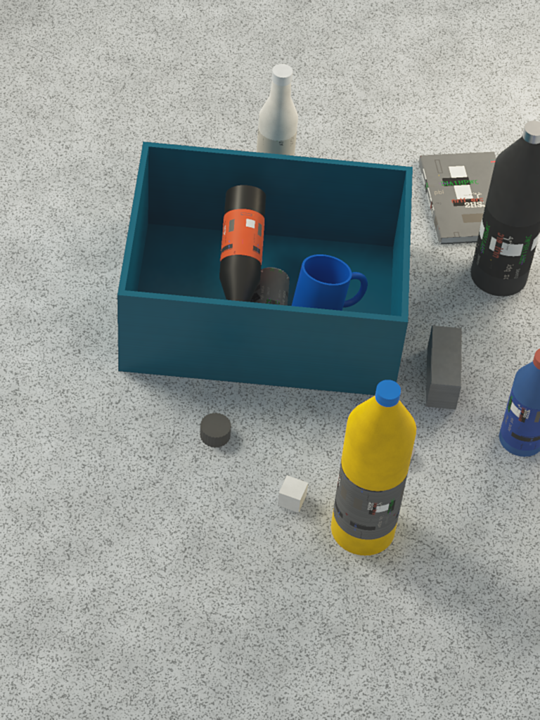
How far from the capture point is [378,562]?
7.656 feet

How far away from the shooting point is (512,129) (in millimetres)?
2872

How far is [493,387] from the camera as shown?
99.69 inches

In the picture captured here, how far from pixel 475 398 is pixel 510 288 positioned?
21.0 cm

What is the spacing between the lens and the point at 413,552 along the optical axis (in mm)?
2347

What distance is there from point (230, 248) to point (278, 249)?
17.4cm

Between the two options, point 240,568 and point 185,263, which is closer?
point 240,568

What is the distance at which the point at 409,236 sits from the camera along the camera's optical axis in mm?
2476

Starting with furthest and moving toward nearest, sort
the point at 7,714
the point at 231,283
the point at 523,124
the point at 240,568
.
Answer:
1. the point at 523,124
2. the point at 231,283
3. the point at 240,568
4. the point at 7,714

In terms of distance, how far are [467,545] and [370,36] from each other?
103.4 cm

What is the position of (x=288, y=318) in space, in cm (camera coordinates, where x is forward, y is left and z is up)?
(238.9, -2.6, 5.7)

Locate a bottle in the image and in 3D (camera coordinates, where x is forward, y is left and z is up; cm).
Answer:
(278,116), at (262.9, -1.3, 36.9)

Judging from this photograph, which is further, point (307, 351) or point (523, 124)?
point (523, 124)

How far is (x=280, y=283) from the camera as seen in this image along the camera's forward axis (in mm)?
2563

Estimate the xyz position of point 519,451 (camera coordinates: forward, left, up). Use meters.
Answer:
(2.449, -0.352, -0.129)

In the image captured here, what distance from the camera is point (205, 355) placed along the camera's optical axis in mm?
2466

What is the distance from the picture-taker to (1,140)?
9.139 feet

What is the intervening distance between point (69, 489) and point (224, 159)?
1.809 ft
